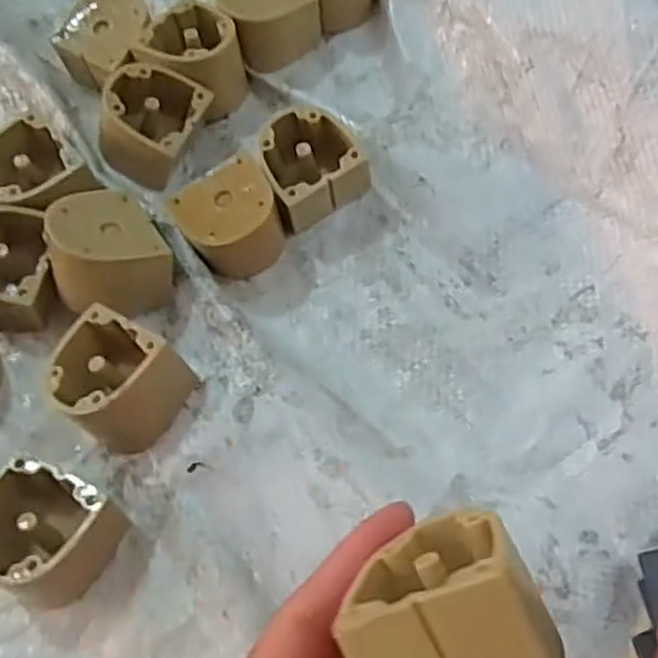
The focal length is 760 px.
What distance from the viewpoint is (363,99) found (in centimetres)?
42.0

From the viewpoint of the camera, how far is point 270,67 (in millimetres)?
429

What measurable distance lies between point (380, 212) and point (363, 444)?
0.420 feet

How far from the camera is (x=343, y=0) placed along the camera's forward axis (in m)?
0.416

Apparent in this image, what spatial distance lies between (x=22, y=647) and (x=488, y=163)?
30.8 cm

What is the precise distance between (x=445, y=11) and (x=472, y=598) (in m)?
0.322

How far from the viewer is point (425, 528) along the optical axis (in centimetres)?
22.7

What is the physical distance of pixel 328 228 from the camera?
0.388 metres

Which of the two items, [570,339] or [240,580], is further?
[570,339]

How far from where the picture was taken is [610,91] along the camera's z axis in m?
0.346

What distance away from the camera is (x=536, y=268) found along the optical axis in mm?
368

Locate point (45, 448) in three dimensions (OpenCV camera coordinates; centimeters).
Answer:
(-12.7, 5.3, 35.4)

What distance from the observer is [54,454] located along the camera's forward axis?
352 millimetres

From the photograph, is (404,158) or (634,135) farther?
(404,158)

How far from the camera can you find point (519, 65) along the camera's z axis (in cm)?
37.5

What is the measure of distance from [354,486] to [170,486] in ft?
0.258

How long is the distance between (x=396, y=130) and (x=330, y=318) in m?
0.117

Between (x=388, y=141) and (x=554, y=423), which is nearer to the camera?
(x=554, y=423)

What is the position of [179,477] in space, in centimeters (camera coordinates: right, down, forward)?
(-6.3, 6.3, 33.2)

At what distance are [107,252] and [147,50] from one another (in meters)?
0.124

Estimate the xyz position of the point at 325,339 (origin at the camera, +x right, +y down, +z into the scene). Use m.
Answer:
(-0.001, 0.005, 0.362)

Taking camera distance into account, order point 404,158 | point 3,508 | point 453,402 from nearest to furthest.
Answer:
1. point 3,508
2. point 453,402
3. point 404,158

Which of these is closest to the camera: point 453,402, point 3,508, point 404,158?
point 3,508
